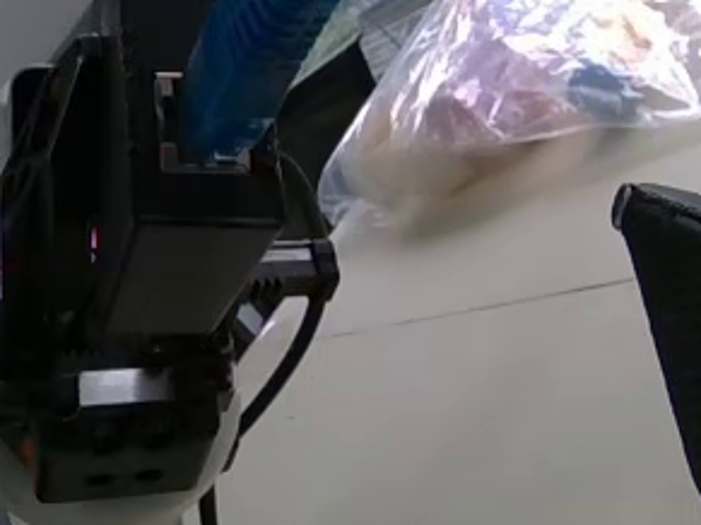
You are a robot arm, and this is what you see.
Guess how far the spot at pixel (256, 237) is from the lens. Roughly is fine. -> Approx. 12 cm
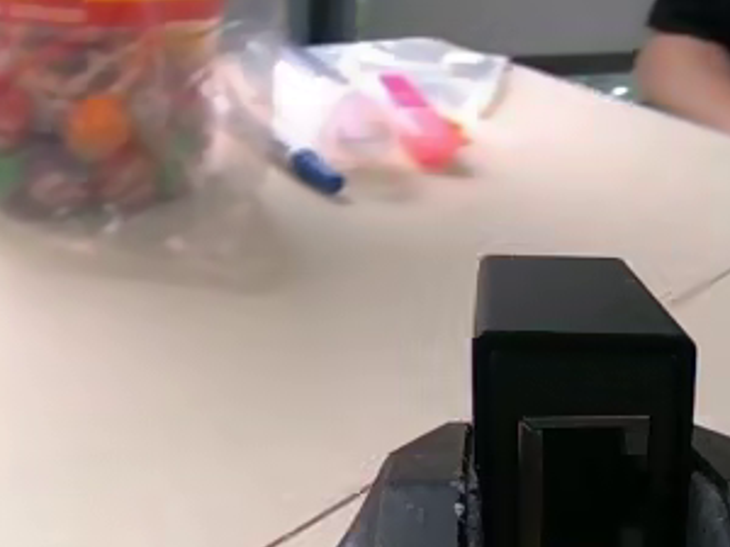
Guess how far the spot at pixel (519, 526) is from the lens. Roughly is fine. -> Approx. 8 cm
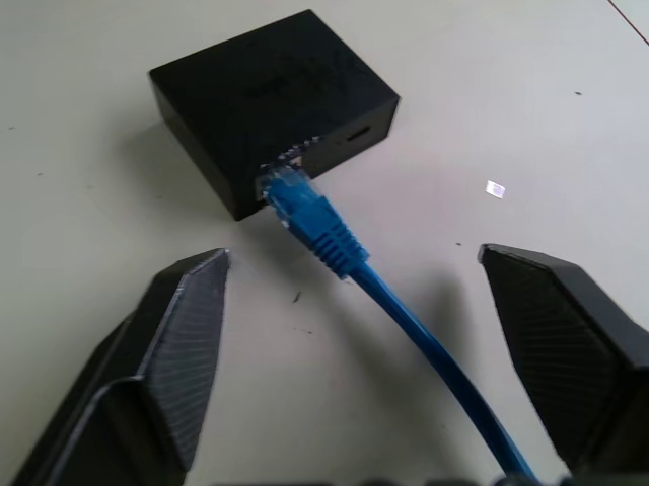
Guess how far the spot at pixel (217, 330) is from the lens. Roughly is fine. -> Approx. 8 cm
